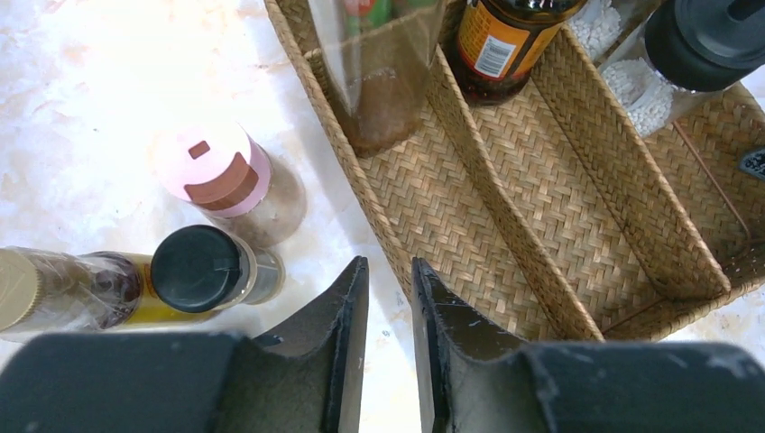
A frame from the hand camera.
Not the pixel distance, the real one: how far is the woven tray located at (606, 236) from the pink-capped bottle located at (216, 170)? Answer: Roughly 27.1 cm in a straight line.
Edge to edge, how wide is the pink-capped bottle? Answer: 4.2 cm, roughly.
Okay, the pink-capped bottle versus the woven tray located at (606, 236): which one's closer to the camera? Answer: The pink-capped bottle is closer.
